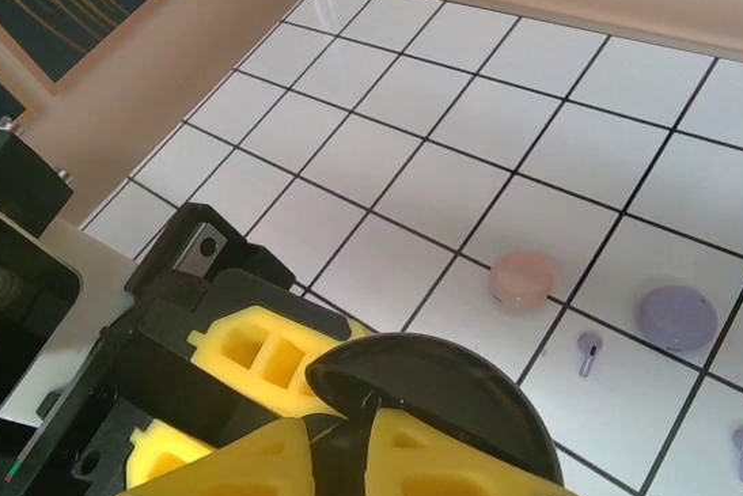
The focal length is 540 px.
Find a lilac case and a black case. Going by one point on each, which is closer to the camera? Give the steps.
Lilac case: at (677, 317), depth ≈ 38.3 cm
Black case: at (436, 386), depth ≈ 8.9 cm
Comparison: 8.9 < 38.3
Closer to the camera: black case
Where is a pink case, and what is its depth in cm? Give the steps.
Pixel: (522, 279)
Opposite edges: (489, 281), (553, 281)
Apparent size = 553 − 489 = 64 px
True size ≈ 4.9 cm
Distance from the camera = focal length × true size / apparent size = 540 × 4.9 / 64 = 41.3 cm
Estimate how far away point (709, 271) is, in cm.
40.7
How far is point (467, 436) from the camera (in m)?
0.085
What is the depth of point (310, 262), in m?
0.519
